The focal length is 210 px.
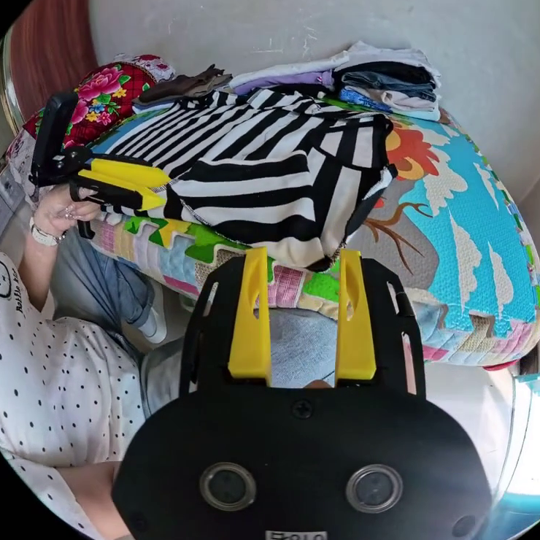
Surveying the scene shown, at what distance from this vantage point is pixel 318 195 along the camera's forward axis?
0.982 feet

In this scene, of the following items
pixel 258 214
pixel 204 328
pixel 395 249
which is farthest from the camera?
pixel 258 214

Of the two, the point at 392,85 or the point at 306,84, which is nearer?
the point at 392,85

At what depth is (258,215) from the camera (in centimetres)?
29.2

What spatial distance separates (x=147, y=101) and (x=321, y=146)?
3.501 feet

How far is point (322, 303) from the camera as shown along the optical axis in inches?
11.19

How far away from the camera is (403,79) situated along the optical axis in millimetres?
408

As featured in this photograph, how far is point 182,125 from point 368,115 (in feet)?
1.985

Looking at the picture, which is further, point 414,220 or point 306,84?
point 306,84

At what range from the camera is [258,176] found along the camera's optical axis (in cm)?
34.2

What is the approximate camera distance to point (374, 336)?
0.066 m

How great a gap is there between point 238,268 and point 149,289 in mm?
973

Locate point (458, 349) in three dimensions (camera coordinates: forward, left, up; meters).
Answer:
(0.229, -0.297, -0.139)

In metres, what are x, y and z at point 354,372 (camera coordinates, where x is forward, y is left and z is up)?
(0.059, -0.026, -0.034)

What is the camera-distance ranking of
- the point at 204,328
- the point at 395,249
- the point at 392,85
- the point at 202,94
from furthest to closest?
the point at 202,94
the point at 392,85
the point at 395,249
the point at 204,328

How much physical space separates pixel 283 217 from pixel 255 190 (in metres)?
0.086

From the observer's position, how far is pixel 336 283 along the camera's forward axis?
234mm

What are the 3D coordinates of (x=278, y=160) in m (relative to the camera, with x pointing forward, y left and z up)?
(0.358, -0.011, 0.207)

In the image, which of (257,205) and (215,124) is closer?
(257,205)

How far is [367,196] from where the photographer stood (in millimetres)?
256

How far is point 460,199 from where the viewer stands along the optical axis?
274mm

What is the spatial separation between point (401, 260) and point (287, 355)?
0.677 ft

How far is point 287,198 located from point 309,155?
0.146m
